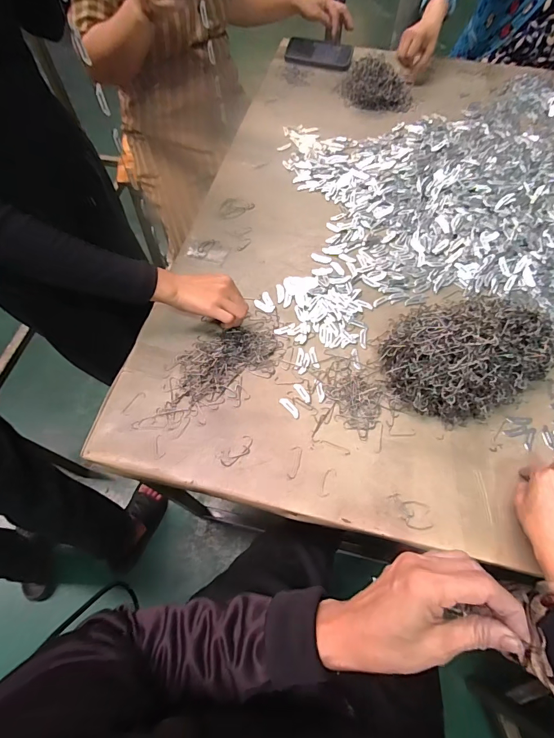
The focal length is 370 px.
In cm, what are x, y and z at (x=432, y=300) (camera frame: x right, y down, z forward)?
(26.0, -11.5, 62.0)

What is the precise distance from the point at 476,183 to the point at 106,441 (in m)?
0.764

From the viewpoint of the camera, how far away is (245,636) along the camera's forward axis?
0.286 m

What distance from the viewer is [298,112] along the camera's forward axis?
2.906ft

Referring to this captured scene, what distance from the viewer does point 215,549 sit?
1146mm

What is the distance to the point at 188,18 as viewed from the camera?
78.3 cm

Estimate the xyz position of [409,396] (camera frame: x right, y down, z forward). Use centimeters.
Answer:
(17.6, 3.6, 49.5)

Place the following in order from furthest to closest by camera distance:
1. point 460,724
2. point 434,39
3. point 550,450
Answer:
point 460,724 → point 434,39 → point 550,450

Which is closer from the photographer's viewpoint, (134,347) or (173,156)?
(134,347)

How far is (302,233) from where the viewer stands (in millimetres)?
701

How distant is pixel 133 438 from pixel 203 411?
3.97 inches

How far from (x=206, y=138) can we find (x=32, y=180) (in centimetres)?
54.1

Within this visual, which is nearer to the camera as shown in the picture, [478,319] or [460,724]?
[478,319]

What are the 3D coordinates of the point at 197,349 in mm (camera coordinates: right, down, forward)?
(-122, -31, 574)

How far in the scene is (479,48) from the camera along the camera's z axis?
1.141 m

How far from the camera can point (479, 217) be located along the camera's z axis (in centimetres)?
66.2

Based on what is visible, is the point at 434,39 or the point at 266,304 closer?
the point at 266,304

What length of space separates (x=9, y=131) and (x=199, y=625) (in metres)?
0.655

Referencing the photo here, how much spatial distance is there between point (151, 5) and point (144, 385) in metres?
0.613

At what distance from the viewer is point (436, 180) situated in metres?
0.710

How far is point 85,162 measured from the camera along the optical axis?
2.086ft

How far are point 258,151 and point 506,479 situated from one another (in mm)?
781

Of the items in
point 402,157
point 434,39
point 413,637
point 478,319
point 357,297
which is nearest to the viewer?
point 413,637
